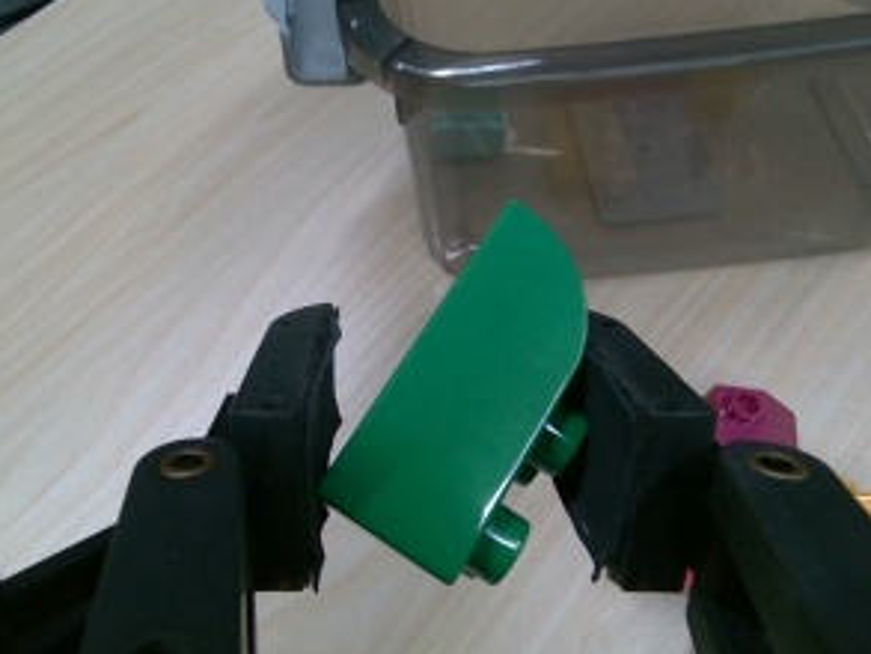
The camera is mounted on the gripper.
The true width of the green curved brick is 1 inch.
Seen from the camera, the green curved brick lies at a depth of 3 inches.
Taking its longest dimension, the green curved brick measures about 2 inches.
